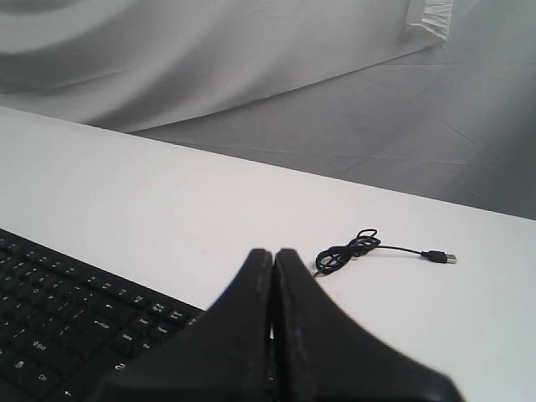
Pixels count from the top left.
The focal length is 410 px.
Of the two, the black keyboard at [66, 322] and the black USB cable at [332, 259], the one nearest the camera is the black keyboard.
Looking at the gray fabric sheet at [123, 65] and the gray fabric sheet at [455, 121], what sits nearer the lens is the gray fabric sheet at [455, 121].
